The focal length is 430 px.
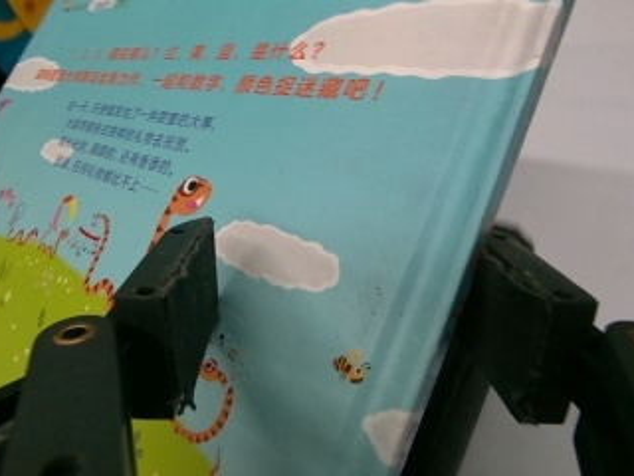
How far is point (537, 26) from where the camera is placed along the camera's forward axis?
8.3 centimetres

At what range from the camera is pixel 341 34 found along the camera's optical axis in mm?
106

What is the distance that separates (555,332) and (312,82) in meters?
0.075

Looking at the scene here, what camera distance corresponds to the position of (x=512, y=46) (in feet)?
0.275

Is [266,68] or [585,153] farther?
[585,153]

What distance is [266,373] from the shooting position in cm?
8.8

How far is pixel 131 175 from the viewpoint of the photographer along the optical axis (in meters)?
0.145

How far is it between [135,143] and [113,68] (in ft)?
0.162

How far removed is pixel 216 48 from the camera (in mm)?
143

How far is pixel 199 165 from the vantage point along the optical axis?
4.83 inches

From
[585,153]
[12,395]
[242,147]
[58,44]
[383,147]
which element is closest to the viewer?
[12,395]

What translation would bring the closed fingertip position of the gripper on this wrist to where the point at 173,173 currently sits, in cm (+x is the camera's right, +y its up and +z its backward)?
(-4.8, 2.6, -1.7)

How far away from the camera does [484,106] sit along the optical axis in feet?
0.271

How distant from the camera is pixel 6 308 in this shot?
0.524ft

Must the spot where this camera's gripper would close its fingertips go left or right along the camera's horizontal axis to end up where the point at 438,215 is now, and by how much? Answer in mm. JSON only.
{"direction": "right", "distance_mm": 19}

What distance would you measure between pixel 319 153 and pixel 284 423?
0.187 ft

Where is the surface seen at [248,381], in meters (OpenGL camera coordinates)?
(-0.014, -0.030, -0.089)

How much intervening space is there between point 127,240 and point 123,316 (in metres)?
0.069

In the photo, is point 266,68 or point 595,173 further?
point 595,173

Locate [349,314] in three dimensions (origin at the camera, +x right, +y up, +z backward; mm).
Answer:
(6, -15, -83)

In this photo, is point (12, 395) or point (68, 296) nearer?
point (12, 395)

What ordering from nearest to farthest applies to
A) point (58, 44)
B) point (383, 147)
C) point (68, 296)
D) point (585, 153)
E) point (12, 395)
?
1. point (12, 395)
2. point (383, 147)
3. point (68, 296)
4. point (58, 44)
5. point (585, 153)

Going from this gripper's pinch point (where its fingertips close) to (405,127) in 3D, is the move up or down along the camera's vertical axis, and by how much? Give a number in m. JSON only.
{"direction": "up", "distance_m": 0.029}

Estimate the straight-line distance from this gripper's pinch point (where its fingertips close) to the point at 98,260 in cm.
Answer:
7.9

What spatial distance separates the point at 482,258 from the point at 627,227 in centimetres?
17.1

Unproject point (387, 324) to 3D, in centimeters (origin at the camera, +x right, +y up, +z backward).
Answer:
(1.3, -1.6, -7.9)

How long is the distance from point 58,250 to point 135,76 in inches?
2.92
